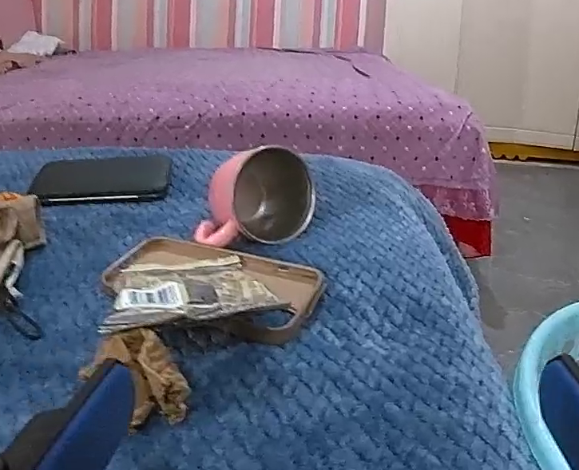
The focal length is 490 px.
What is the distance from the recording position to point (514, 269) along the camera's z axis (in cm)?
140.9

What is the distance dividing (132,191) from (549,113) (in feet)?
8.576

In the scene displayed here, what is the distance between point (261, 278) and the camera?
13.78 inches

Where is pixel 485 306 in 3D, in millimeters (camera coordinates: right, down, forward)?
(519, 193, 1229)

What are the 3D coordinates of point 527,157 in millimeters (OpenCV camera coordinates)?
(1340, -434, 2531)

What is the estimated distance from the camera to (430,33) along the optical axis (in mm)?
2281

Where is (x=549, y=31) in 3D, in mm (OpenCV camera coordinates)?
(1402, -1110, 2245)

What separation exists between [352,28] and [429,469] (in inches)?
118.58

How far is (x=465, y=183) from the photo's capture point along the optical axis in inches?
43.95

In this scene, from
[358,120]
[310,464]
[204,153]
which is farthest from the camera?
[358,120]

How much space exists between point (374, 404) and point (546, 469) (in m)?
0.094

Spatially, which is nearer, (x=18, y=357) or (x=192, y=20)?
(x=18, y=357)

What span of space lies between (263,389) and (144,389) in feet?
0.205

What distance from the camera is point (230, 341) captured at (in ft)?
0.942

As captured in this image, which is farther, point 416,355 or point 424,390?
point 416,355

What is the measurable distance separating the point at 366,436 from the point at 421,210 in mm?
342

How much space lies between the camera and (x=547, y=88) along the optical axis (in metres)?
2.376

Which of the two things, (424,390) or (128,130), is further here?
(128,130)

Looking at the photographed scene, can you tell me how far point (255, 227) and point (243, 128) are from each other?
2.395ft

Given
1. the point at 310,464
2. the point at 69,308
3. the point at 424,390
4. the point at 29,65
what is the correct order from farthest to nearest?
the point at 29,65, the point at 69,308, the point at 424,390, the point at 310,464

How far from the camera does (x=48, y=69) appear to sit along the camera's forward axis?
182.2cm

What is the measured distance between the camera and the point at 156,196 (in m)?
0.479

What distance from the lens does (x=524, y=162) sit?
8.169ft
